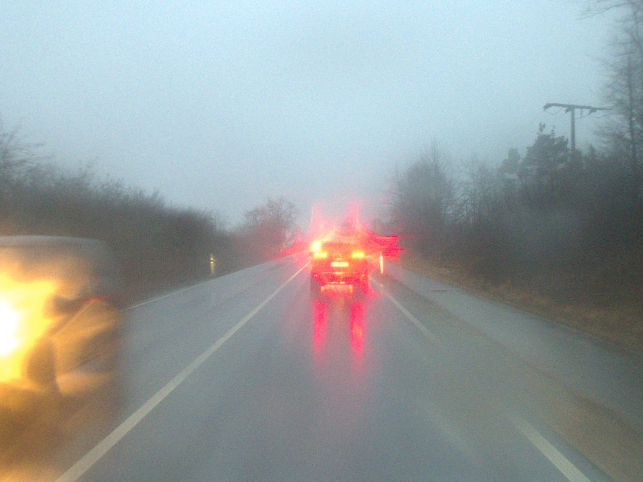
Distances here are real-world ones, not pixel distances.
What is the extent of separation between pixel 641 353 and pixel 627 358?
157 centimetres

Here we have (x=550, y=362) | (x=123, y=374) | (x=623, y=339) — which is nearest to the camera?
(x=123, y=374)

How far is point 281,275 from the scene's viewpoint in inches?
835

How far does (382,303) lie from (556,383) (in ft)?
40.8

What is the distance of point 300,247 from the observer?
70.1 feet

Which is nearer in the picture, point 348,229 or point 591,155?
point 348,229

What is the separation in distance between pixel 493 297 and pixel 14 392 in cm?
1822

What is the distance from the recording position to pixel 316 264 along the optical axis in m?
21.4

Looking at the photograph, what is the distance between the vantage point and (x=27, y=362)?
7.23m

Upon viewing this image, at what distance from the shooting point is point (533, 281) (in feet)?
77.6

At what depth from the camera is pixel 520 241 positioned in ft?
172

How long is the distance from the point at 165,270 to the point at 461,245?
1625 centimetres

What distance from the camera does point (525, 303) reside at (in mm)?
22085

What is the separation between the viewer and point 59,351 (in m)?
7.48

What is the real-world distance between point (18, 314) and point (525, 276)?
68.6 feet

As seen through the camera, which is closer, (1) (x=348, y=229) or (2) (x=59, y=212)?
(1) (x=348, y=229)

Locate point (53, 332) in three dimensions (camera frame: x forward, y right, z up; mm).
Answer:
(7396, -2617, -852)

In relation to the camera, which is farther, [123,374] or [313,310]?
[313,310]

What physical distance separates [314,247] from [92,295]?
1314 cm

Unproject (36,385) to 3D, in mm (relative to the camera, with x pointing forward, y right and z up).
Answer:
(7369, -2765, -1338)

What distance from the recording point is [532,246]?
1828 inches

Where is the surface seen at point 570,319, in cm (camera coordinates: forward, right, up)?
(1626, 553, -166)

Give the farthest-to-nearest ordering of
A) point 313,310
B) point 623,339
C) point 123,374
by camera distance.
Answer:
point 313,310 > point 623,339 > point 123,374
